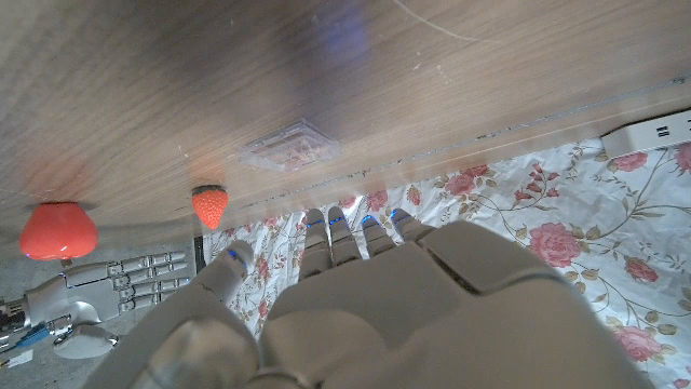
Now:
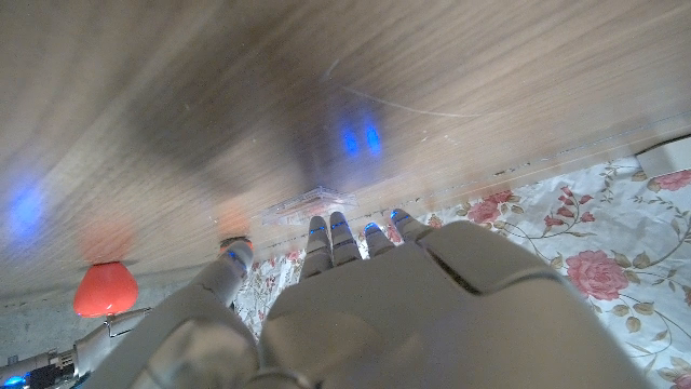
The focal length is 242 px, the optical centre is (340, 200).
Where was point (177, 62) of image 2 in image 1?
out of view
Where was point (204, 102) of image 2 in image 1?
out of view
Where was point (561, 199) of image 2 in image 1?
[532, 175]
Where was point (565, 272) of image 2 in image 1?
[527, 242]
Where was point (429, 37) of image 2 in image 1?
out of view
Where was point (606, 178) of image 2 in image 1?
[573, 158]
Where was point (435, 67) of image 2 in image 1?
out of view
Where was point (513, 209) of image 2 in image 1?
[487, 182]
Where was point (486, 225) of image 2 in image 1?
[461, 197]
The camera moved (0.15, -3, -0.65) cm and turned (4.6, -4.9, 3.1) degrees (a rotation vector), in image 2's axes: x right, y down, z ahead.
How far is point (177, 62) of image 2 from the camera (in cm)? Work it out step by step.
Match in image 1: out of view, so can't triangulate
Estimated depth: about 6.8 cm
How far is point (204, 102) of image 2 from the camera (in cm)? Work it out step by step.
Match in image 1: out of view, so can't triangulate
Estimated depth: about 8.4 cm
